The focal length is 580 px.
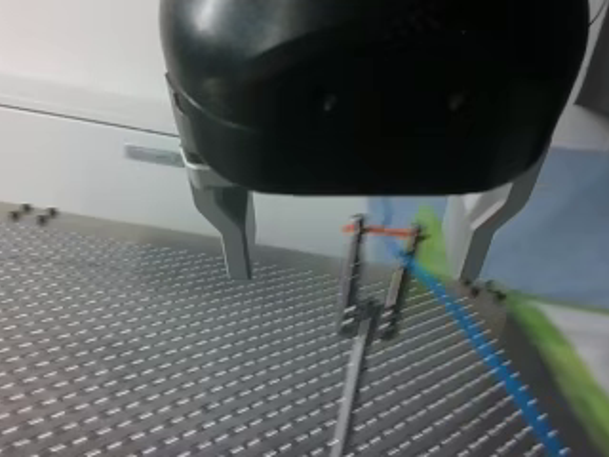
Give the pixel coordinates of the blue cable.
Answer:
[478, 343]

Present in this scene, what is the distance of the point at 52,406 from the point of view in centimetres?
35.9

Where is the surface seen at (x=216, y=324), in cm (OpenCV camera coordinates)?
(-7.6, 8.3, 49.6)

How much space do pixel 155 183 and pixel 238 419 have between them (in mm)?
839

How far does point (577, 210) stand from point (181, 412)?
821 millimetres

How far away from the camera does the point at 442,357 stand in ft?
1.676

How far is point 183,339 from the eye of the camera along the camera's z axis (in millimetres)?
463

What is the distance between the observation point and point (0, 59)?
131.7 cm

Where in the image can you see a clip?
(370,286)

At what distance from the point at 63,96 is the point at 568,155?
1021 millimetres

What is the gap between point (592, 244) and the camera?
0.902 m

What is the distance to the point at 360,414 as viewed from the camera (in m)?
0.407

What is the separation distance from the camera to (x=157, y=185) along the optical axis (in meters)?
1.151

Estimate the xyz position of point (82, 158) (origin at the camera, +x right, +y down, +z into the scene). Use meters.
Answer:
(-0.430, -0.134, 1.133)

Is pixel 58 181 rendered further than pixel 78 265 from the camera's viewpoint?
Yes

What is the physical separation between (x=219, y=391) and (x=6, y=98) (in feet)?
3.103

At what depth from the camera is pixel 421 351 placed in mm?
515

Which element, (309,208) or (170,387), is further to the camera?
(309,208)

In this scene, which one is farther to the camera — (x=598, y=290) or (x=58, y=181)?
(x=58, y=181)
